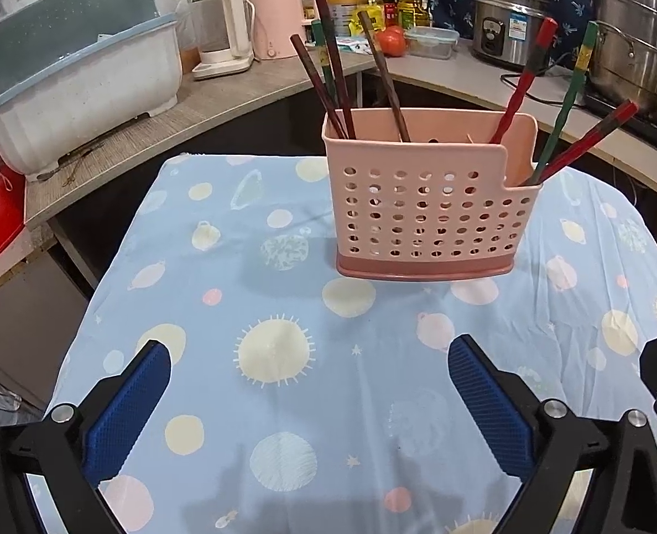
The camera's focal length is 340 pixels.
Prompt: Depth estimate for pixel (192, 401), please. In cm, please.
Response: around 24.7cm

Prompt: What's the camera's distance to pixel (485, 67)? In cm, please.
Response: around 73.0cm

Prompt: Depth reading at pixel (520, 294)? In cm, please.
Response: around 29.4cm

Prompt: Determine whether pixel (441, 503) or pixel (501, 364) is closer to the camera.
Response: pixel (441, 503)

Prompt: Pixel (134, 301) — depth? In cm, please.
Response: around 31.3cm

